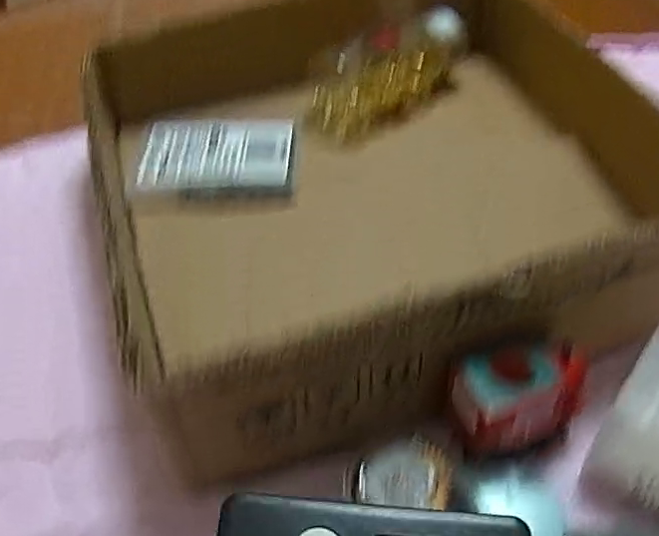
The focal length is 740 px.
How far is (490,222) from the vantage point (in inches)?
14.16

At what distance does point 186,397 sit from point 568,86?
0.923ft

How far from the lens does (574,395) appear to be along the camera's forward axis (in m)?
0.27

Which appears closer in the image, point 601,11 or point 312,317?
point 312,317

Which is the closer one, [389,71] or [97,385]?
[97,385]

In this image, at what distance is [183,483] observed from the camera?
269 mm

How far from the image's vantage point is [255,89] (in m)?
0.45

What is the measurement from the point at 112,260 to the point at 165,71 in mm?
188

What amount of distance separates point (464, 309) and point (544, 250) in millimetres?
112

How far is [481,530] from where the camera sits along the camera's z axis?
135 mm

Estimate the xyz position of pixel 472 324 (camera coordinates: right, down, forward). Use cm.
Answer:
(5.0, 2.0, 25.9)

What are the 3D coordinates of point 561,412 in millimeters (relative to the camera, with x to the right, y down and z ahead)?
(89, 54, 270)

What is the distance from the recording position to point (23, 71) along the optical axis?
521mm

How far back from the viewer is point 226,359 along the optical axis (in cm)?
22.9

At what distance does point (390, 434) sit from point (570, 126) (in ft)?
0.71

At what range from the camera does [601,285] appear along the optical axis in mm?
271

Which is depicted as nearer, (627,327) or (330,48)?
(627,327)
